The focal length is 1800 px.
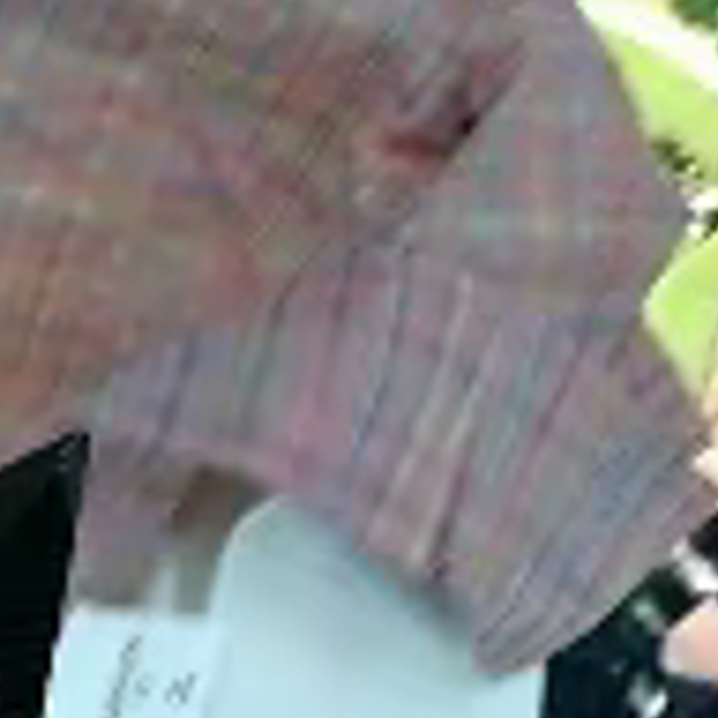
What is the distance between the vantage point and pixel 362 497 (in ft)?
1.24

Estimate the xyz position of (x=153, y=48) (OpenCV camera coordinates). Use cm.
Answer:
(-4.2, -6.3, 36.1)

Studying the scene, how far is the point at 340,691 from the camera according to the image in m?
0.38

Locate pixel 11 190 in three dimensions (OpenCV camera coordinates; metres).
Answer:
(-0.069, -0.034, 0.360)

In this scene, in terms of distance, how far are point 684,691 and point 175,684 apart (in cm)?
11.2

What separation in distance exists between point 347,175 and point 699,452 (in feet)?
0.33

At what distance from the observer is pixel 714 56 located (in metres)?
0.39

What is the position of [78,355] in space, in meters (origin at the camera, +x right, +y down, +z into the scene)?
(-0.056, -0.001, 0.365)

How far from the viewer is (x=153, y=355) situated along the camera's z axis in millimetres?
370

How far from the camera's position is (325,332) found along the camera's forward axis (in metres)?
0.38

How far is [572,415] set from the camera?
38.8 centimetres

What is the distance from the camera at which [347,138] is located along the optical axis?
375 mm

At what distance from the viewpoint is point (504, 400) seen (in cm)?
38.4

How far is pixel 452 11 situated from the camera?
0.38 meters

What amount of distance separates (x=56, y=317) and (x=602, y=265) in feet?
0.38

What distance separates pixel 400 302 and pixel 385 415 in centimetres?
2.4

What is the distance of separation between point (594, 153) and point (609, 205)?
0.01 m

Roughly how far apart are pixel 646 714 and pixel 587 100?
0.14m
